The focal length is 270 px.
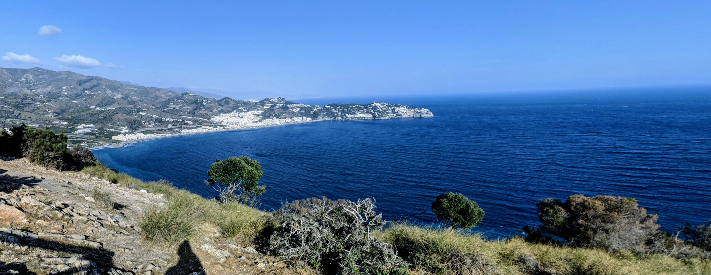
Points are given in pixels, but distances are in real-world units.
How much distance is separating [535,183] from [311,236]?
42132 millimetres

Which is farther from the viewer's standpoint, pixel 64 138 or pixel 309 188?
pixel 309 188

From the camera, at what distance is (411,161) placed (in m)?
54.1

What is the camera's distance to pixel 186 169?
54.7 metres

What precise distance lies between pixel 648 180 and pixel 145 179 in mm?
75048

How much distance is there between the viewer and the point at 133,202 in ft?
28.6

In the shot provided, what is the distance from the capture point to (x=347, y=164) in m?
54.8

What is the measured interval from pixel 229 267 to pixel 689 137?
86517 millimetres

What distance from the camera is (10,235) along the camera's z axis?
3787 mm

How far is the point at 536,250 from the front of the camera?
21.0ft

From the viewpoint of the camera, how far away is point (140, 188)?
12.0 m

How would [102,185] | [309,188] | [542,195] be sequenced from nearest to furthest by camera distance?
[102,185] → [542,195] → [309,188]

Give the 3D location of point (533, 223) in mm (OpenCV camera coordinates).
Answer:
(18238, 8806, 28000)

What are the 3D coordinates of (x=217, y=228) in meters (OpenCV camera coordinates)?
(-3.43, 2.26, 6.80)

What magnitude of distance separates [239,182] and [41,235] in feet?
90.1

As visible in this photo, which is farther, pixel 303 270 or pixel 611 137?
pixel 611 137

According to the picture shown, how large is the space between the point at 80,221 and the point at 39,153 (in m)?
11.3

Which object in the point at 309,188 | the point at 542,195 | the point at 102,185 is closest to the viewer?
the point at 102,185

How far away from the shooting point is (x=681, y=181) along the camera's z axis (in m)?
34.7

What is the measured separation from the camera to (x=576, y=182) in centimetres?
3672

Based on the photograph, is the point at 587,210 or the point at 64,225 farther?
the point at 587,210

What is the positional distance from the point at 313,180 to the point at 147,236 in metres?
41.0

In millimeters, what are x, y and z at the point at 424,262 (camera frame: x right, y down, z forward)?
(1349, 2438, 5336)
